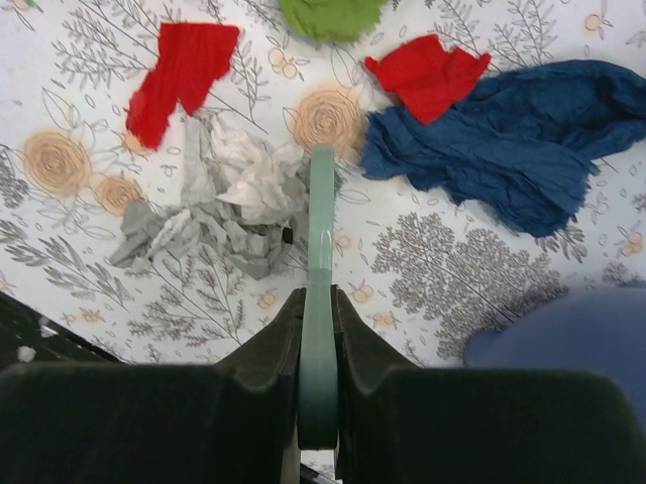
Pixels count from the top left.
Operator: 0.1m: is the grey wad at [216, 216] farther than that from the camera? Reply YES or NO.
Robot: YES
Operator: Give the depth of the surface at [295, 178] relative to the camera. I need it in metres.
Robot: I'd estimate 0.244m.
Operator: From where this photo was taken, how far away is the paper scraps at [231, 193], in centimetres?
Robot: Estimated at 23.1cm.
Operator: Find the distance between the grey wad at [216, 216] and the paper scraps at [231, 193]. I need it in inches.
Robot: Estimated: 1.1in.
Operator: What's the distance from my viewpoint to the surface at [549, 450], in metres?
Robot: Roughly 0.030m.
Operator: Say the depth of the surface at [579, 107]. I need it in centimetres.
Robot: The surface at [579, 107] sits about 23.5cm away.
